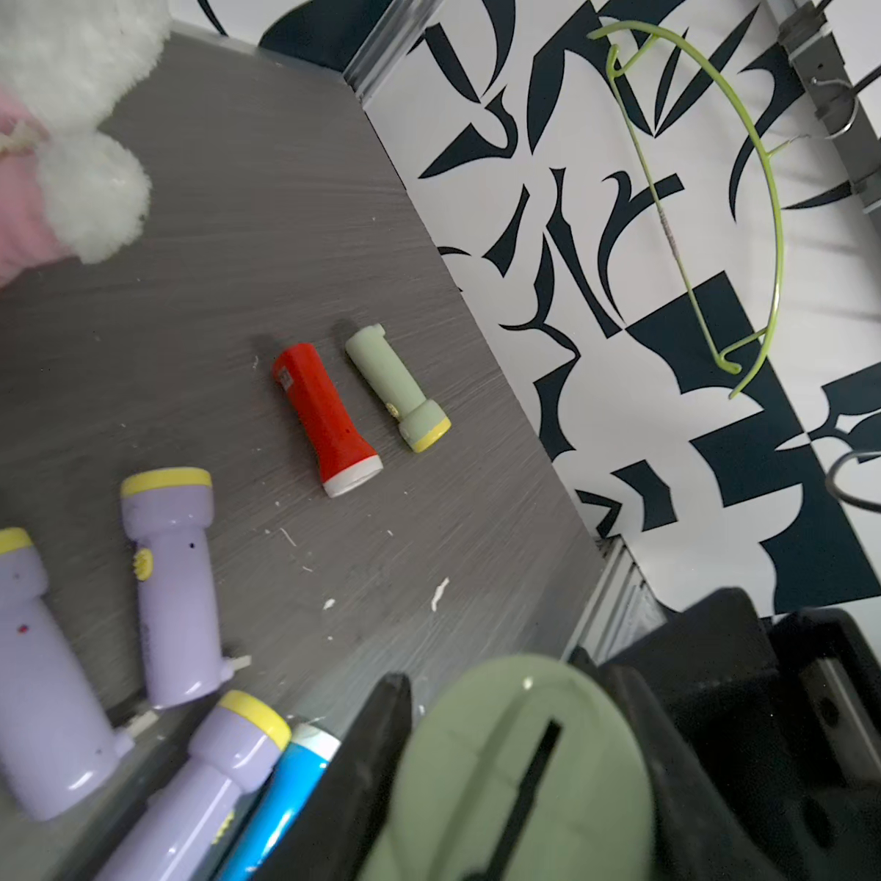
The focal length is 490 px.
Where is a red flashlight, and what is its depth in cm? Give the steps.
Location: (326, 420)
Edge pixels: (288, 347), (358, 486)
Size in the image = sqrt((358 - 288)**2 + (486 - 347)**2) = 156 px
Real size ~ 12.0 cm
Distance = focal length * real size / size in the image = 490 * 12.0 / 156 = 37.7 cm
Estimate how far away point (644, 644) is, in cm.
11.7
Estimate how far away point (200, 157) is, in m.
0.442
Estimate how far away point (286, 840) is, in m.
0.060
